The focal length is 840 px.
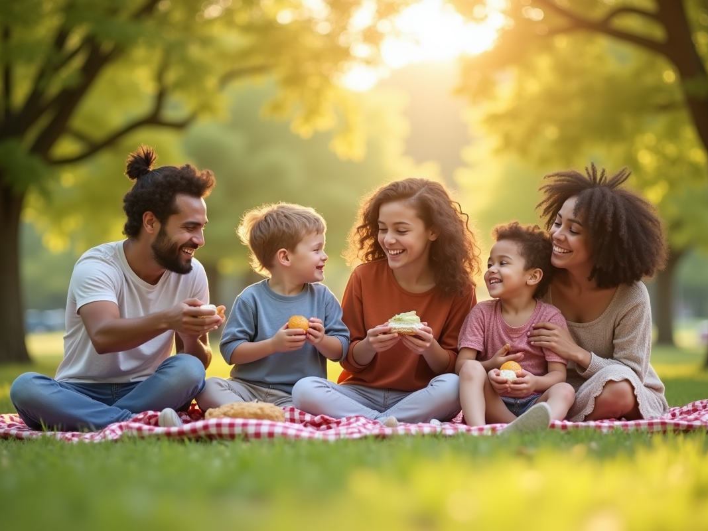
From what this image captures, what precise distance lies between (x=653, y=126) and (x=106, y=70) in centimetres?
1158

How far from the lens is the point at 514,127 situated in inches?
597

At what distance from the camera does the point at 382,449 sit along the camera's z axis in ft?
12.1

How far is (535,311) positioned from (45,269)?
4299cm

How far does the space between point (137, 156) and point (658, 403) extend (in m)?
3.84

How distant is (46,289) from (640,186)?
130 feet

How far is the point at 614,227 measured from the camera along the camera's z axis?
17.7ft

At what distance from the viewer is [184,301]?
5249 mm

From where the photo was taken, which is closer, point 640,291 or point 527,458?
point 527,458

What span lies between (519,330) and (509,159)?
25006 mm

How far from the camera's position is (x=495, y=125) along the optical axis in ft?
49.8

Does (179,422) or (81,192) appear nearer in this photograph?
(179,422)

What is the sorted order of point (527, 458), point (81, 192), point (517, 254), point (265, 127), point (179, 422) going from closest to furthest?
point (527, 458) → point (179, 422) → point (517, 254) → point (81, 192) → point (265, 127)

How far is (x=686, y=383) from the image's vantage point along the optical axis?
9442 mm

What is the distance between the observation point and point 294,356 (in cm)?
566

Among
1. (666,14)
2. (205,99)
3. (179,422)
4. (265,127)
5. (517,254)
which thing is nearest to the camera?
(179,422)

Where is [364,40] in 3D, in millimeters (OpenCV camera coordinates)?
(176, -3719, 13936)

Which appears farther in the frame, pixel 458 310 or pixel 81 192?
pixel 81 192

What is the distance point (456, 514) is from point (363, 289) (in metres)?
3.65

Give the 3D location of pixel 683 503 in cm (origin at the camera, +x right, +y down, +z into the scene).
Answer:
(98, 71, 251)

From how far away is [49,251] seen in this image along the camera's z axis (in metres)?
44.9

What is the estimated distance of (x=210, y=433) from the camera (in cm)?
435

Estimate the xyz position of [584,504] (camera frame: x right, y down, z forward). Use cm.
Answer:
(67, 69, 245)
